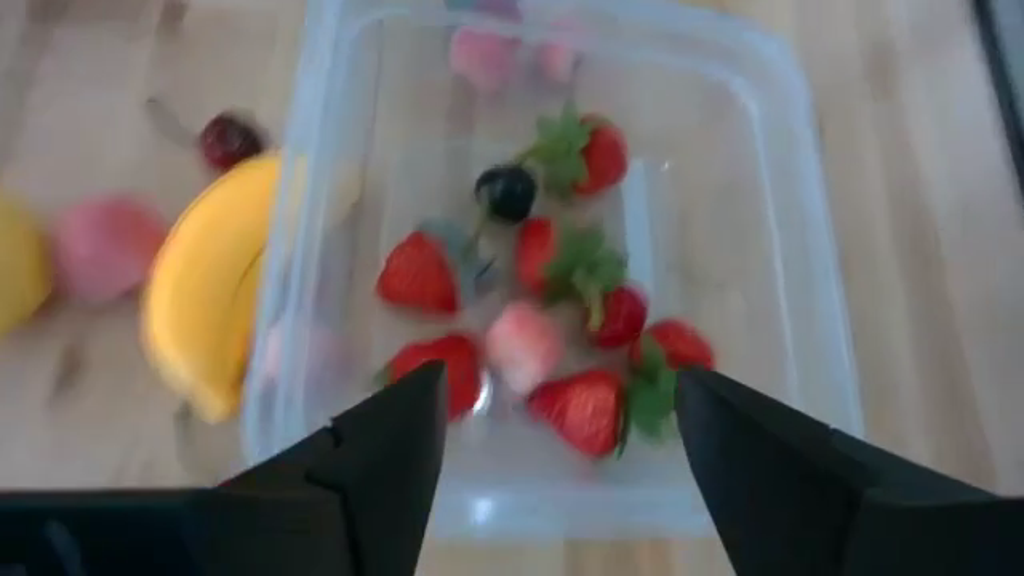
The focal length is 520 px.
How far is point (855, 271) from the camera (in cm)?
25.8
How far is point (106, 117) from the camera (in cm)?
19.5
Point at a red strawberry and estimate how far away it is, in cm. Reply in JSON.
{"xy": [578, 400], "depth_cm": 17.6}
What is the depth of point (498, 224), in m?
0.218
